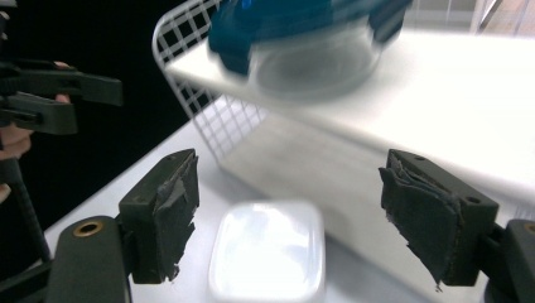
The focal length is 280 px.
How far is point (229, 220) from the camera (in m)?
0.336
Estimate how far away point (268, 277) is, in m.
0.275
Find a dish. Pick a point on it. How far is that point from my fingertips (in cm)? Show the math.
Where the fingertips would meet: pixel (288, 167), depth ≈ 11.2 cm
Dish: pixel (268, 250), depth ≈ 29.5 cm
Ahead = object depth − fingertip depth = 29.5 − 11.2 = 18.3 cm
Right of the fingertips ≈ -0.8 cm
Down from the fingertips ≈ 10.0 cm
Distance = √(ahead² + right² + down²) = √(18.3² + (-0.8)² + 10.0²) = 20.9 cm
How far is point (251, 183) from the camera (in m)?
0.432
